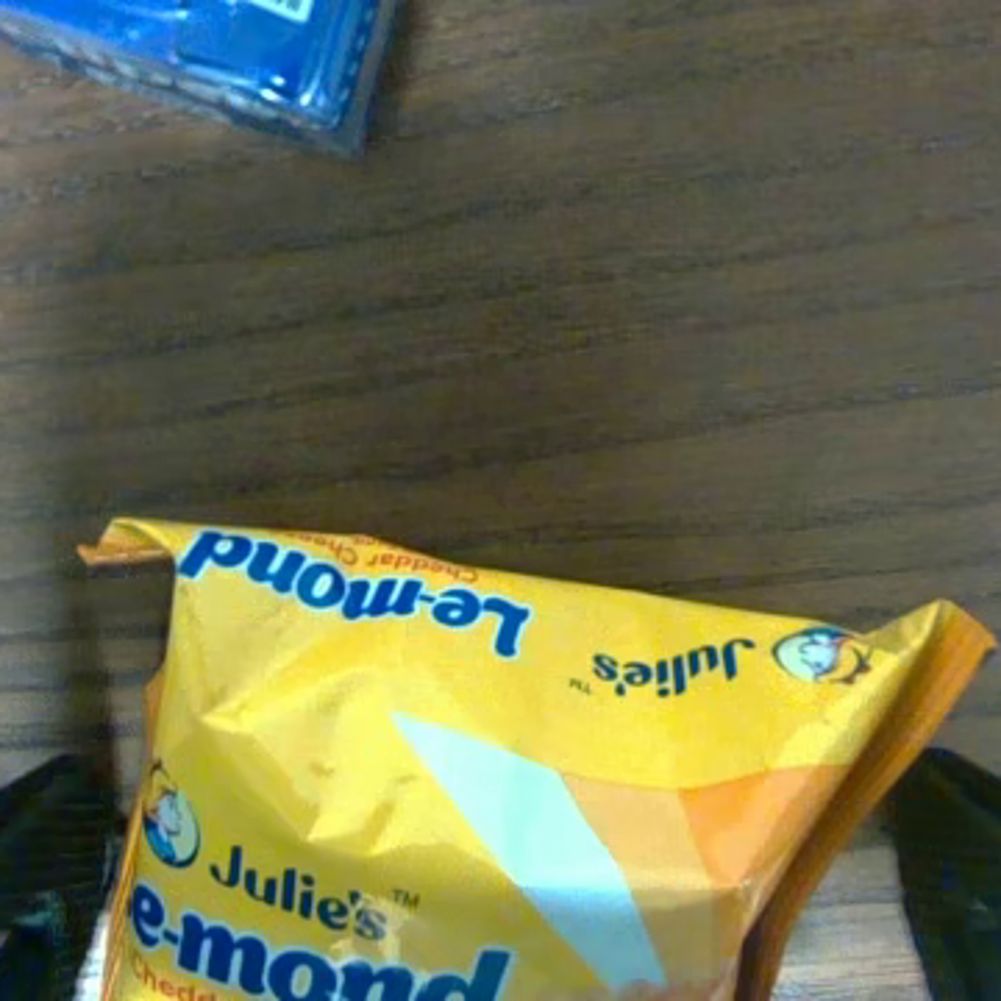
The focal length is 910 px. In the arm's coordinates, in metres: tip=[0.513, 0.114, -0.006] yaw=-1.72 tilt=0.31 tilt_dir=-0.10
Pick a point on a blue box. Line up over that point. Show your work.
Blue box: pixel (265, 65)
Spot straight below the gripper: (487, 828)
Gap right in the picture ~ -0.016 m
Gap up in the picture ~ 0.069 m
Picture right, in the arm's axes = (cos(yaw), sin(yaw)) = (cos(-1.72), sin(-1.72)) = (-0.149, -0.989)
Picture up, in the arm's axes = (-sin(yaw), cos(yaw)) = (0.989, -0.149)
Move = gap right * picture right + gap up * picture up = -0.016 * (-0.149, -0.989) + 0.069 * (0.989, -0.149) = (0.071, 0.006) m
Target = tip + move = (0.513, 0.114) + (0.071, 0.006) = (0.584, 0.120) m
Length of the move = sqrt(0.071**2 + 0.006**2) = 0.071 m
Lined up before moving (within 0.02 m)? 0.071 >= 0.02, so no
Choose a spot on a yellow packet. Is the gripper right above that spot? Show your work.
Yellow packet: pixel (513, 782)
Spot straight below the gripper: (487, 828)
Gap right in the picture ~ 0.003 m
Gap up in the picture ~ 0.017 m
Picture right, in the arm's axes = (cos(yaw), sin(yaw)) = (cos(-1.72), sin(-1.72)) = (-0.149, -0.989)
Picture up, in the arm's axes = (-sin(yaw), cos(yaw)) = (0.989, -0.149)
Move = gap right * picture right + gap up * picture up = 0.003 * (-0.149, -0.989) + 0.017 * (0.989, -0.149) = (0.016, -0.005) m
Target = tip + move = (0.513, 0.114) + (0.016, -0.005) = (0.529, 0.109) m
Length of the move = sqrt(0.016**2 + (-0.005)**2) = 0.017 m
Lined up (within 0.02 m)? 0.017 < 0.02, so yes
